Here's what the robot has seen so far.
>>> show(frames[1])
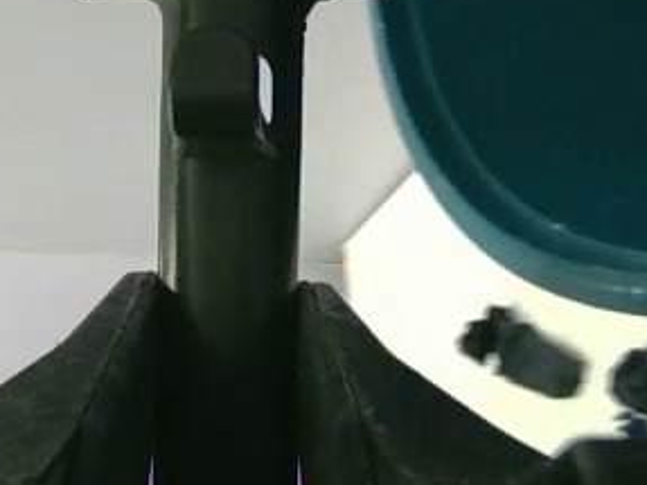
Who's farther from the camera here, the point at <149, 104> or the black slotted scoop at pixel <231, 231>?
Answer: The point at <149, 104>
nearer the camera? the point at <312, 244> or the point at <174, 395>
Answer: The point at <174, 395>
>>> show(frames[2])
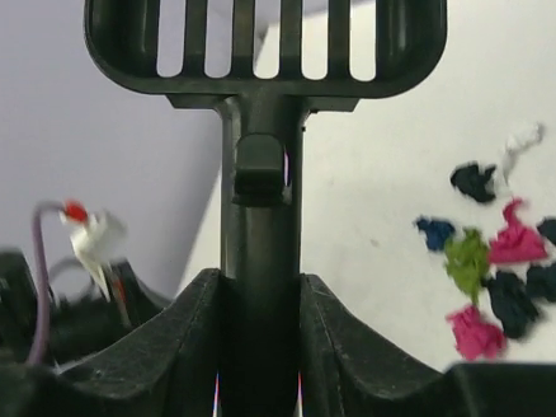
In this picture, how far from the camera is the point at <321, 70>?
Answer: 78.4 cm
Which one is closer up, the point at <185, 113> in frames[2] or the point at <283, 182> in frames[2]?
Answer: The point at <283, 182> in frames[2]
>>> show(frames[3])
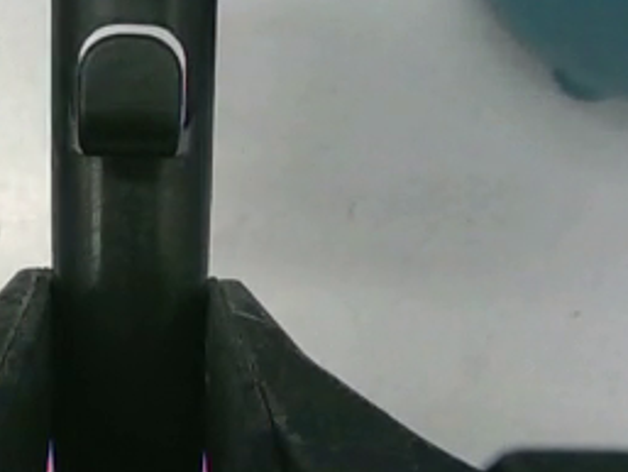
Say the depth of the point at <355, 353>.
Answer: 45.7 cm
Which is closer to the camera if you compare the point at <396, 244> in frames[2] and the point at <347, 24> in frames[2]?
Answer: The point at <347, 24> in frames[2]
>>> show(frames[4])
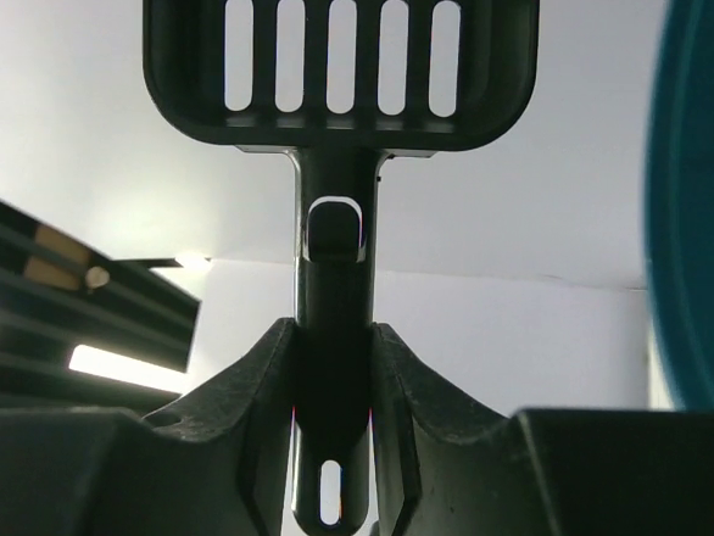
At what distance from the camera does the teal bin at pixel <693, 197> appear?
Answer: 17.7 cm
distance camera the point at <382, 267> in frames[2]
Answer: 58.3 cm
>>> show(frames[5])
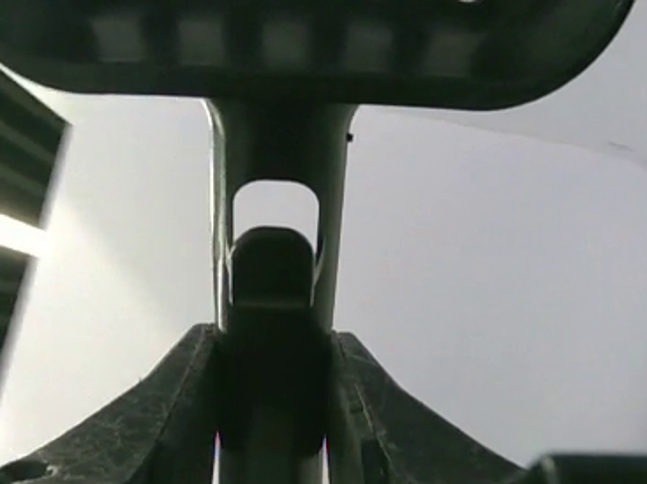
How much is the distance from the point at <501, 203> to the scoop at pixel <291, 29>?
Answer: 89.9 cm
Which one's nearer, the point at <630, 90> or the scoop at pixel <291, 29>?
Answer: The scoop at pixel <291, 29>
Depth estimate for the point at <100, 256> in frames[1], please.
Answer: 104.4 cm
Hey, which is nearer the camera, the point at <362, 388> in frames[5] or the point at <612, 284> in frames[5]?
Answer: The point at <362, 388> in frames[5]
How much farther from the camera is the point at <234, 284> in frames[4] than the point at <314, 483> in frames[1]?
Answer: 103.4 cm
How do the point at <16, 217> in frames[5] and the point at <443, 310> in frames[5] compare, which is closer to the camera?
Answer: The point at <443, 310> in frames[5]
